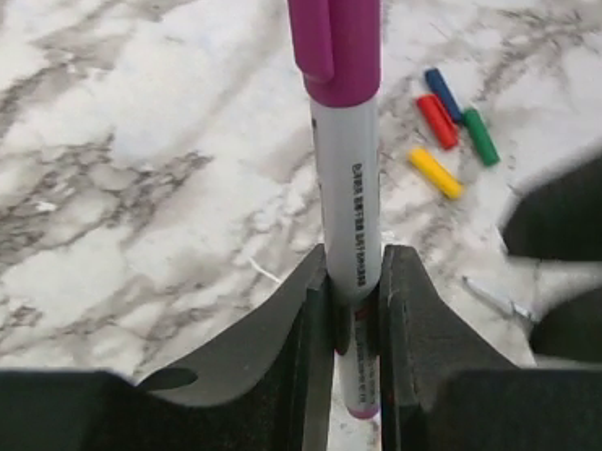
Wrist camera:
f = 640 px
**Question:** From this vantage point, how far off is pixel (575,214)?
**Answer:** about 10.2 centimeters

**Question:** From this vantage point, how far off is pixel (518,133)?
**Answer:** about 43.6 centimeters

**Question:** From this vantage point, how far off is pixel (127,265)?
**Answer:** about 35.6 centimeters

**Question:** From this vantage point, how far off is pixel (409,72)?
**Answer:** about 43.5 centimeters

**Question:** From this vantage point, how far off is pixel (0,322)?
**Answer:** about 33.6 centimeters

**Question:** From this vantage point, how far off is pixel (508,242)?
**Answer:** about 10.9 centimeters

